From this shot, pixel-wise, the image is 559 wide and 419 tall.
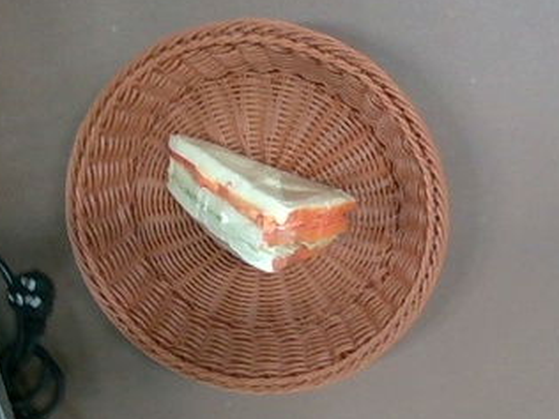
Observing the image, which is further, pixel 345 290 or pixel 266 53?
pixel 345 290

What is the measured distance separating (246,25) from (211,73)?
0.154 feet

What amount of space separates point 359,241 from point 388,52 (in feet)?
0.502

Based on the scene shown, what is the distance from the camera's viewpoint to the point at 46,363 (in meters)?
0.610

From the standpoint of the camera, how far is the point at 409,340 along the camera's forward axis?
0.588 m

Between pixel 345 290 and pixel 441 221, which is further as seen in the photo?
pixel 345 290

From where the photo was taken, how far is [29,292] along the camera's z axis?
54.5cm

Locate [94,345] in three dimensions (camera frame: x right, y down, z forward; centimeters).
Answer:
(-16.0, 12.0, 62.2)

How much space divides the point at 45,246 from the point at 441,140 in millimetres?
344

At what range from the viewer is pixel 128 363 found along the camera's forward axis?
0.622 metres

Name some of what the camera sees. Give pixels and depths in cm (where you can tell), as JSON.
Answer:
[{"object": "sandwich", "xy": [255, 198], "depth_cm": 50.7}, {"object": "loose cable", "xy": [32, 386]}, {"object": "round reddish-brown basket", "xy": [138, 280], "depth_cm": 57.4}]

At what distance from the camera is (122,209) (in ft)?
1.863

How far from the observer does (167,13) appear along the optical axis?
0.562m

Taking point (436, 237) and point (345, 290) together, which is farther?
point (345, 290)

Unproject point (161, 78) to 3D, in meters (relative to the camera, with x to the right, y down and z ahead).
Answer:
(-0.084, -0.095, 0.528)

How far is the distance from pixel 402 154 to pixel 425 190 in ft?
0.105

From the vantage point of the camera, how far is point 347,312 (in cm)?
56.3

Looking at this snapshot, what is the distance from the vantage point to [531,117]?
0.540 m
